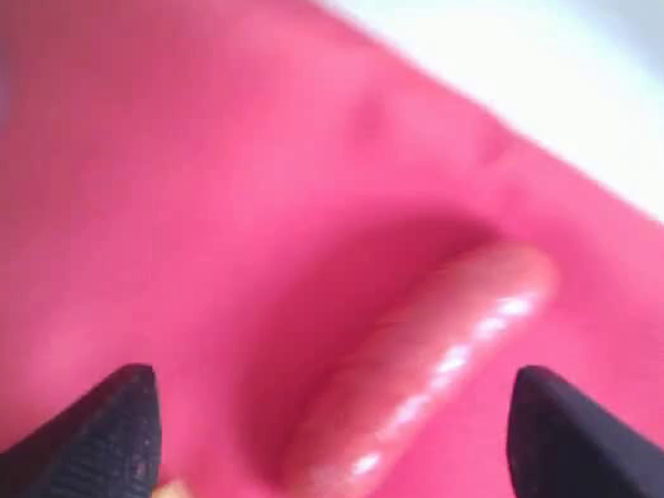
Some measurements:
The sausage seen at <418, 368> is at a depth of 16.4 cm.
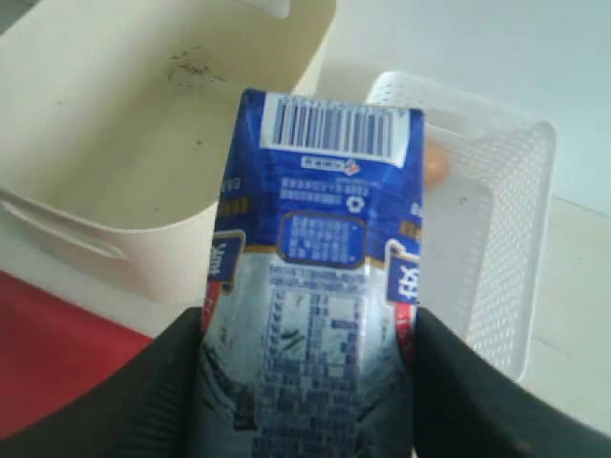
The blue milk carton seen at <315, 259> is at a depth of 9.1 cm.
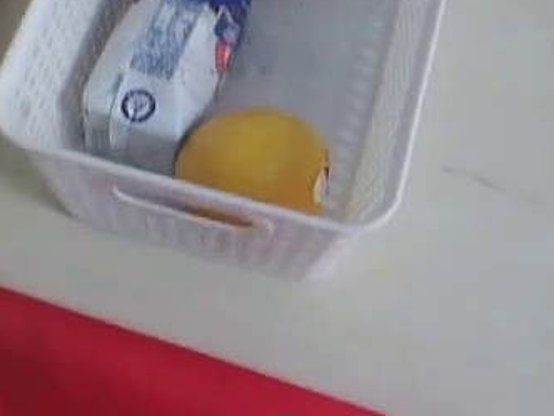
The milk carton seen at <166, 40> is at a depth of 34.2 cm.
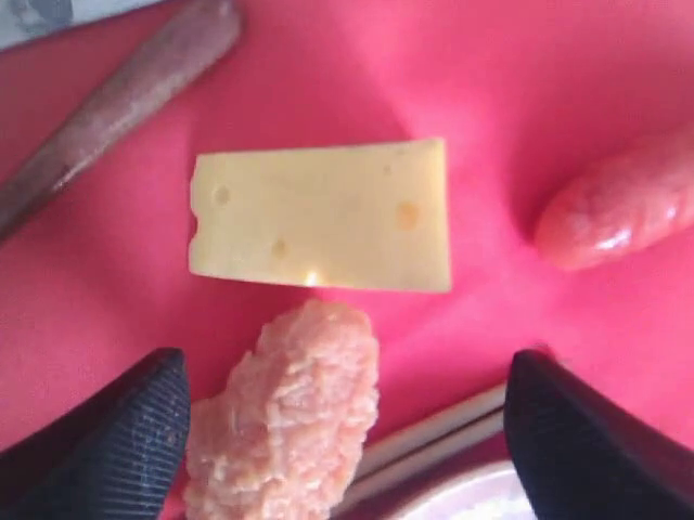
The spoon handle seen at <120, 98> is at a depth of 13.2 cm.
